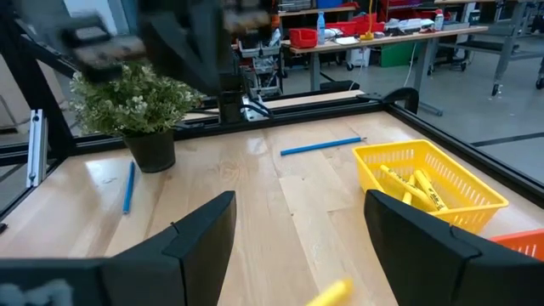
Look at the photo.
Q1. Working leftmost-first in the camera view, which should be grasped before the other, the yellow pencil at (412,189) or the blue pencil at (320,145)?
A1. the blue pencil

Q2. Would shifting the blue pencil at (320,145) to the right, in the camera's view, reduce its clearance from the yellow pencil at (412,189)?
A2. yes

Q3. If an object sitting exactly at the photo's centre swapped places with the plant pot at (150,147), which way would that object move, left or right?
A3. left

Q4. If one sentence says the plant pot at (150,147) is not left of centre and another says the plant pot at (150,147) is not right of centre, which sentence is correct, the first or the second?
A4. the second

